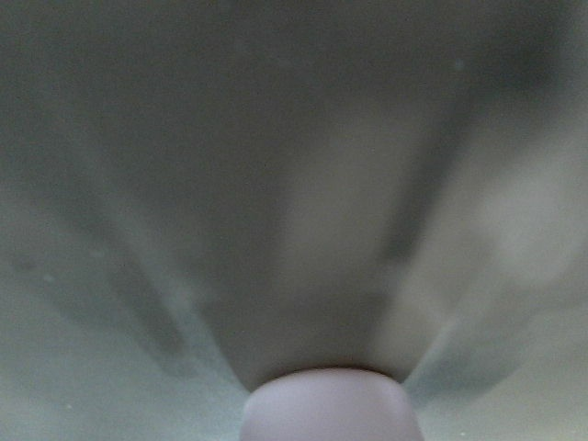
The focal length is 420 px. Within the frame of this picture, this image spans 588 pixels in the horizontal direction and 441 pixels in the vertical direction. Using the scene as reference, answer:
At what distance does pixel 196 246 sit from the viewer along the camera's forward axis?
8.3cm

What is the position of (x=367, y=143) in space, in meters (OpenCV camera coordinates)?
(0.011, -0.011, 0.065)

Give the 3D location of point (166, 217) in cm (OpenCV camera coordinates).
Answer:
(-2.3, 0.0, 7.6)

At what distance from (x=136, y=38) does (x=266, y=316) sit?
72 mm

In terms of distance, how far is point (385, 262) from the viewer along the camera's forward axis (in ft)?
0.295

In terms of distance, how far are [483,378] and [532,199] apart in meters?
0.098

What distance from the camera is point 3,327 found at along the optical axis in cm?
10.6

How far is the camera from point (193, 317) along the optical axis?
10.6 cm

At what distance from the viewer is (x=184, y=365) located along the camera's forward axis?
129mm

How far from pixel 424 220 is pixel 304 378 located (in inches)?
2.95

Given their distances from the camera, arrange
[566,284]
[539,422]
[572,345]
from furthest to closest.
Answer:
1. [539,422]
2. [572,345]
3. [566,284]

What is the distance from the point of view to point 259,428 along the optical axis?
0.415 feet

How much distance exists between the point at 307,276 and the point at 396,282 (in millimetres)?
21

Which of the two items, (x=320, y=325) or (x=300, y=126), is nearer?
(x=300, y=126)

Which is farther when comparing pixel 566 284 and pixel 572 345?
pixel 572 345

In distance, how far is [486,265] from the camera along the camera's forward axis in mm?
93

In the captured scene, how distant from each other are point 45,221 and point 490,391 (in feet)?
0.529

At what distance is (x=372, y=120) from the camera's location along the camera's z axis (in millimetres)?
61

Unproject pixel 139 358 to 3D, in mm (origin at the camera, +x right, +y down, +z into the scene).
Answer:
(-45, 41, 124)

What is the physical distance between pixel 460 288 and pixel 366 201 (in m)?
0.042

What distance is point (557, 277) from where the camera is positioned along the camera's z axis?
0.322 ft

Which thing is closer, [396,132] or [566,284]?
[396,132]

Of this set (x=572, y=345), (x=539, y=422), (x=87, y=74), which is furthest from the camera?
(x=539, y=422)
